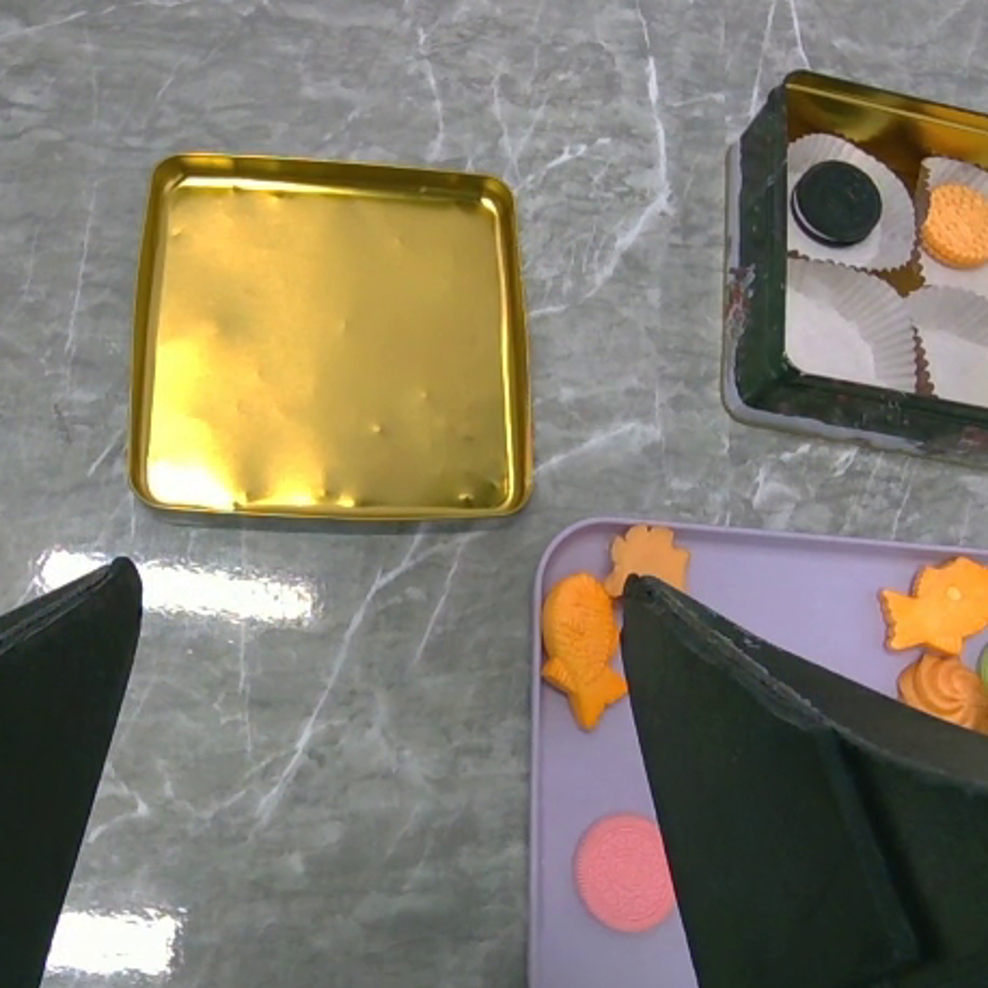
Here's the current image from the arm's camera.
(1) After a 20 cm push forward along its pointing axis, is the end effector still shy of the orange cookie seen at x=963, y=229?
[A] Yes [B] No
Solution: [A] Yes
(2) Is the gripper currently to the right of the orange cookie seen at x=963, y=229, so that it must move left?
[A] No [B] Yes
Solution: [A] No
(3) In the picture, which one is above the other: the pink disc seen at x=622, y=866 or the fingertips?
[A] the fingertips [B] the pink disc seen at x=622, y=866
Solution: [A] the fingertips
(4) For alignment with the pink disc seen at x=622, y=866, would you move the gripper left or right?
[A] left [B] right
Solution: [B] right
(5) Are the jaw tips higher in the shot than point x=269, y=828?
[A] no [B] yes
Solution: [B] yes
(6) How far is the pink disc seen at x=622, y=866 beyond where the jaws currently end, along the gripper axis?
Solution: 18 mm
